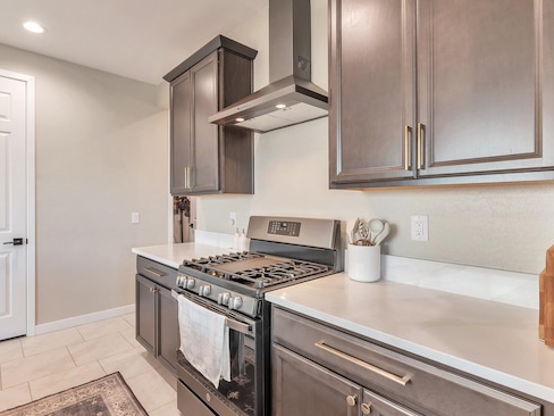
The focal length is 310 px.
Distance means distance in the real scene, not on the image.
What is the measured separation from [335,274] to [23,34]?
3256 mm

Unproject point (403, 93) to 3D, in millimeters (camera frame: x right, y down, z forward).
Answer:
(505, -458, 1272)

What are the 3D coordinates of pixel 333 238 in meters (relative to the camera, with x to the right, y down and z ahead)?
(0.32, 0.17, 1.80)

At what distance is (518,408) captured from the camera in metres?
0.76

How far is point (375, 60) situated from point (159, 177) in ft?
10.2

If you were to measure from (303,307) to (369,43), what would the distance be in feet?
3.81

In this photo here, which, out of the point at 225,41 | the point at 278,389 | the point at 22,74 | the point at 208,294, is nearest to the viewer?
the point at 278,389

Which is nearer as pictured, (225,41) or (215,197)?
(225,41)

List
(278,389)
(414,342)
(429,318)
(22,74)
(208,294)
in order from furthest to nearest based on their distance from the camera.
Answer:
(22,74) → (208,294) → (278,389) → (429,318) → (414,342)

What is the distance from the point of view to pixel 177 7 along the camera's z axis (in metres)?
2.24

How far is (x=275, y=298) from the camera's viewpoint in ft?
4.34

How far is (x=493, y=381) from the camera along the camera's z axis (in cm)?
79

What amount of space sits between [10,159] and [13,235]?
28.3 inches

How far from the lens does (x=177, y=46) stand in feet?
9.26

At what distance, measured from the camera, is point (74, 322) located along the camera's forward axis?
3.15 metres

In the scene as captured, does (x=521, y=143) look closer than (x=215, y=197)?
Yes

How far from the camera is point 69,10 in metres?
2.25

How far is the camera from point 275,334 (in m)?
1.34

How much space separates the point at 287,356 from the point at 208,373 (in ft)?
1.72

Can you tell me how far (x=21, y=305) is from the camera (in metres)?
2.87

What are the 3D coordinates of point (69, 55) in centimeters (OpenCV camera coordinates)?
(-205, -150, 295)

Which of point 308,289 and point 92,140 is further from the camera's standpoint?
point 92,140

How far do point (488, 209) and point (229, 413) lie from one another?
4.93 feet
